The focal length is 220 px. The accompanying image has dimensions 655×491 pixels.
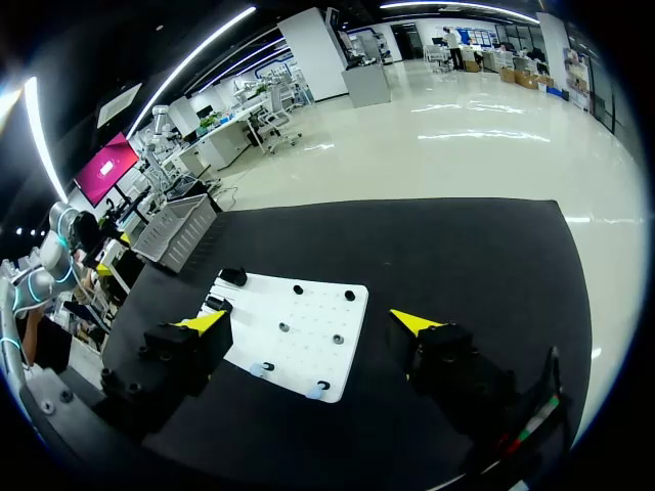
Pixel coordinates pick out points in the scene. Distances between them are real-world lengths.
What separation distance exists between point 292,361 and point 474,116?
3.26 m

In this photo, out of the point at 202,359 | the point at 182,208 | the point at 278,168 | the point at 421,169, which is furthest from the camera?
the point at 278,168

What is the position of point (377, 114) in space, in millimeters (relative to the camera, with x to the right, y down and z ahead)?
(945, -1918, 2827)

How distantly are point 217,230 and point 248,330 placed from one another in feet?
1.11

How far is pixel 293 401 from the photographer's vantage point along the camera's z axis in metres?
0.21

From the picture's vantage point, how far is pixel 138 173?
14.060 feet

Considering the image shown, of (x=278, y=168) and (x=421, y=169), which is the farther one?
(x=278, y=168)

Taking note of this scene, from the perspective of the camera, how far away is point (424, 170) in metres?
1.61

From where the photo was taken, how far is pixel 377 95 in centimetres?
302.2

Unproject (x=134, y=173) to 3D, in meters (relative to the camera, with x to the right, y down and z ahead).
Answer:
(-4.962, -1.805, 4.186)

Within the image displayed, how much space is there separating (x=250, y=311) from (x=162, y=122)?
115.24 inches

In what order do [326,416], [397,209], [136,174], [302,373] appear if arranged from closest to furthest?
[326,416] < [302,373] < [397,209] < [136,174]

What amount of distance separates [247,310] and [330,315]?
14.1 cm

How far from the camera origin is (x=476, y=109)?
6.636 feet

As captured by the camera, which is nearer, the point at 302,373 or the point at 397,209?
the point at 302,373

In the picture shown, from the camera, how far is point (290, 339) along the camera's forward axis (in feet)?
0.88

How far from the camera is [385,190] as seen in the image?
162.4 centimetres

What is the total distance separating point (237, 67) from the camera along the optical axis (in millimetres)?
4615

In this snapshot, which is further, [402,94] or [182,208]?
[402,94]

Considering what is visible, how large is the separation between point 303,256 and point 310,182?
182.4 centimetres

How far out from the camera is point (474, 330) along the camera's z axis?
7.31 inches

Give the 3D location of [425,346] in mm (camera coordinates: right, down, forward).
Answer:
(38, 37, 61)

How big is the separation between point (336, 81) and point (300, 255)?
522.8cm
